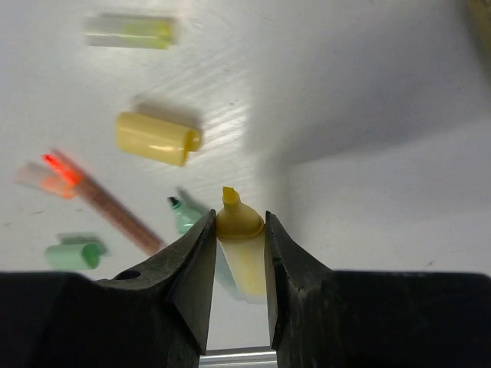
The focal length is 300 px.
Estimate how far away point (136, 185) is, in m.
0.203
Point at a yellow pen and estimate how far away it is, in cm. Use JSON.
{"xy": [246, 267], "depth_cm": 15.7}
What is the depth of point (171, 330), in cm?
6.5
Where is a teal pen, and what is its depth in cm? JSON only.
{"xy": [182, 214], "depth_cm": 19.8}
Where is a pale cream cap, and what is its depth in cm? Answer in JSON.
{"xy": [150, 136], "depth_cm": 15.8}
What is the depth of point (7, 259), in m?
0.289
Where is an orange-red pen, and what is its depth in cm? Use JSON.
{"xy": [103, 201], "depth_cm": 21.0}
